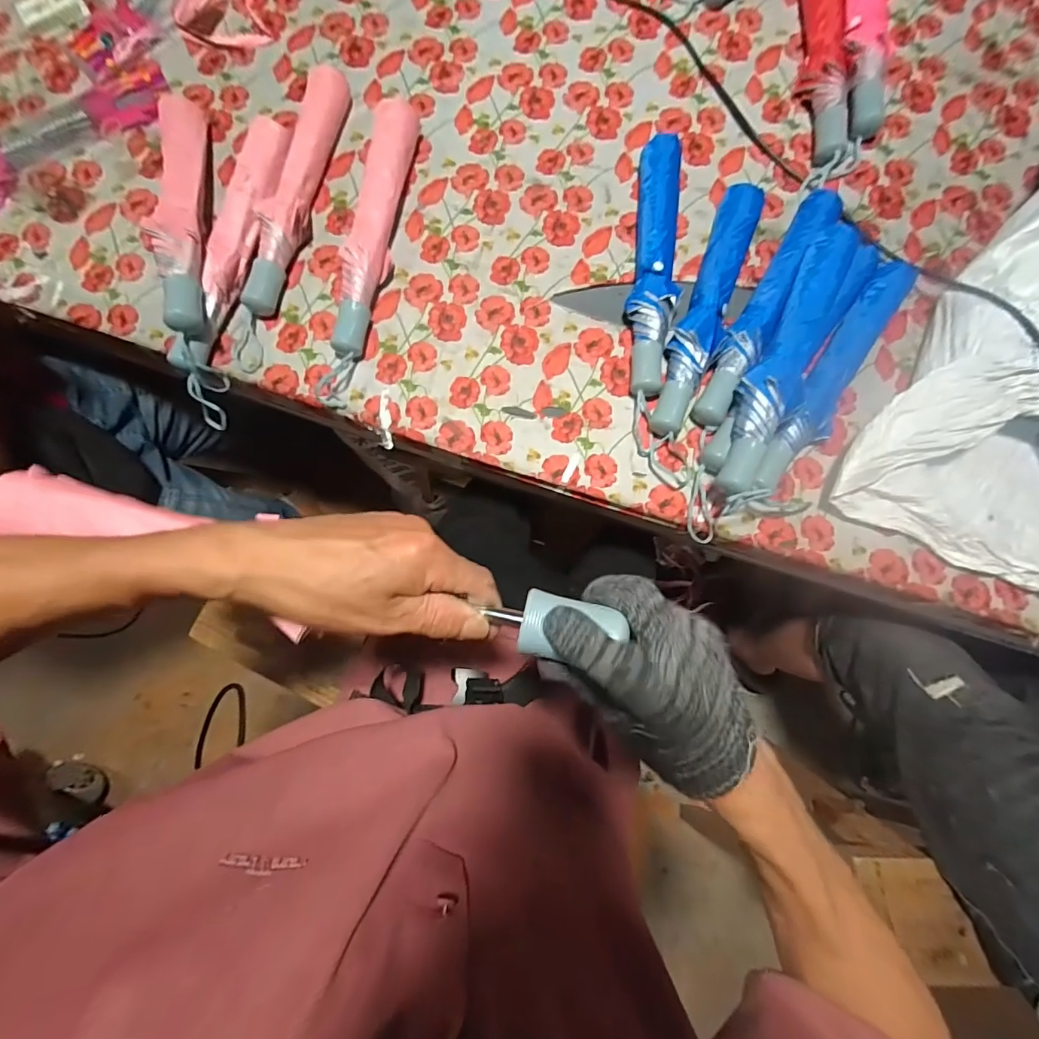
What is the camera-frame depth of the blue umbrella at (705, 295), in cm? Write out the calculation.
Edge pixels: (753, 184), (657, 437)
Actual size across the line of sight ~ 33.6 cm
Size in pixels = sqrt((753 - 657)**2 + (437 - 184)**2) = 271 px
Focal length ~ 470 px
Depth = focal length * actual size / size in pixels = 470 * 33.6 / 271 = 58.3 cm
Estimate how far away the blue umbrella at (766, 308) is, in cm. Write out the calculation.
Edge pixels: (832, 191), (696, 424)
Actual size across the line of sight ~ 33.5 cm
Size in pixels = sqrt((832 - 696)**2 + (424 - 191)**2) = 270 px
Depth = focal length * actual size / size in pixels = 470 * 33.5 / 270 = 58.3 cm
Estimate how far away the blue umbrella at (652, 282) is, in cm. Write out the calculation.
Edge pixels: (669, 133), (642, 395)
Actual size across the line of sight ~ 33.5 cm
Size in pixels = sqrt((669 - 642)**2 + (395 - 133)**2) = 263 px
Depth = focal length * actual size / size in pixels = 470 * 33.5 / 263 = 59.9 cm
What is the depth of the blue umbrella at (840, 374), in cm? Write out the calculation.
Edge pixels: (899, 262), (766, 495)
Actual size across the line of sight ~ 31.6 cm
Size in pixels = sqrt((899 - 766)**2 + (495 - 262)**2) = 268 px
Depth = focal length * actual size / size in pixels = 470 * 31.6 / 268 = 55.4 cm
